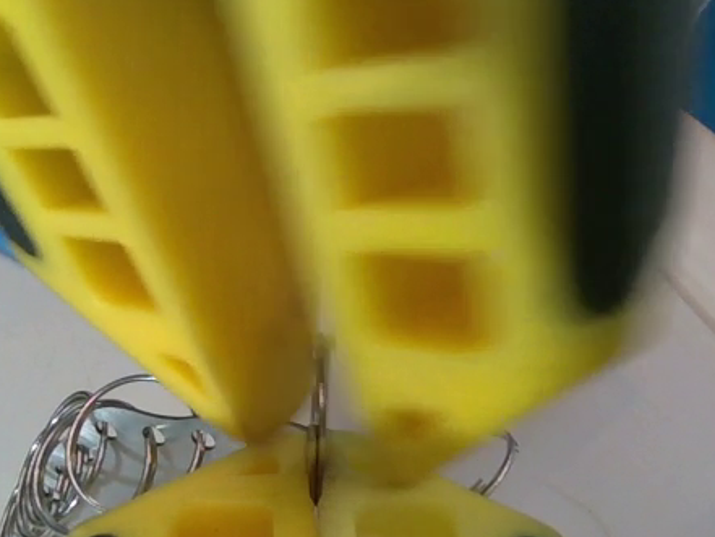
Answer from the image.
Could you tell me how far apart point 633,210 and point 665,346 really are? Reply in plain English.
The distance of point 633,210 from point 665,346 is about 59.1 cm.
Point 688,307 is it farther from camera than point 368,179?
Yep.
i need the depth for point 467,380
Reply in plain English.
From where the picture was taken, point 467,380 is about 4.9 cm away.
